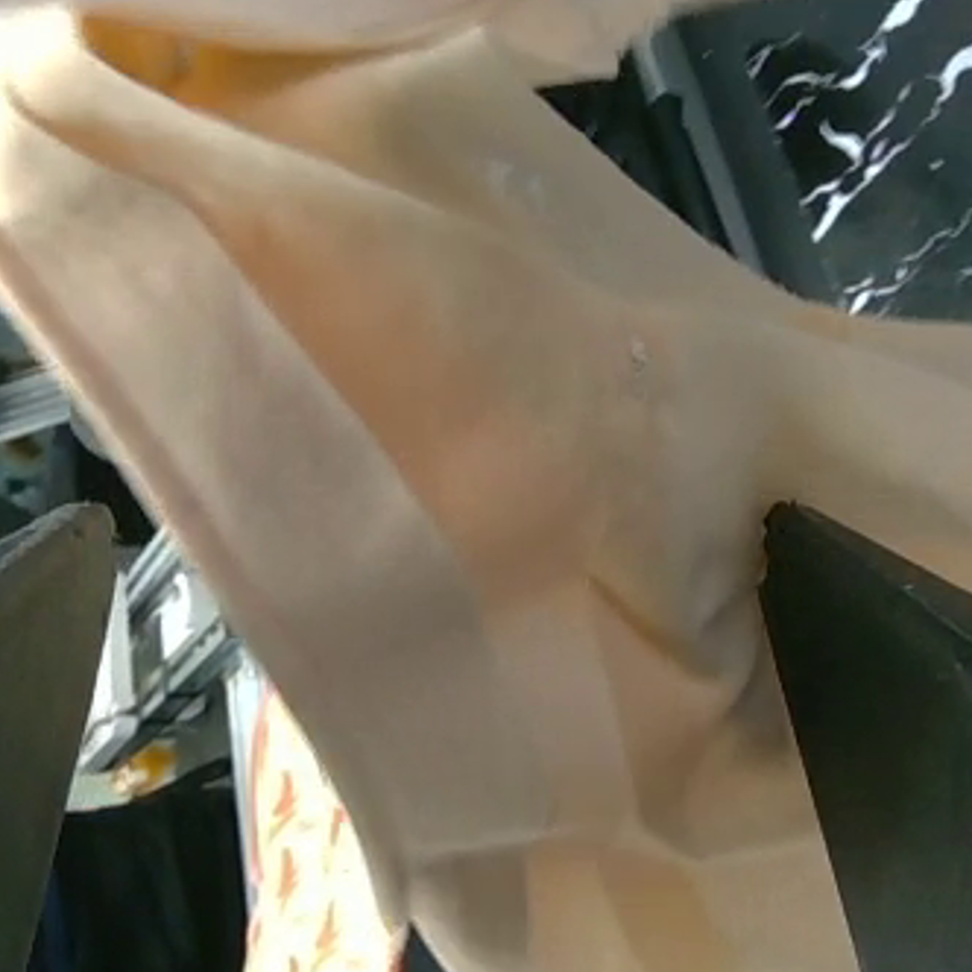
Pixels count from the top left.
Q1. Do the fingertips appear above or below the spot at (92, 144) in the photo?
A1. Below.

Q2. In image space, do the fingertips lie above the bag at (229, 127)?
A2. No.

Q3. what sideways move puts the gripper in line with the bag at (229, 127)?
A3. Left by 1.6 cm.

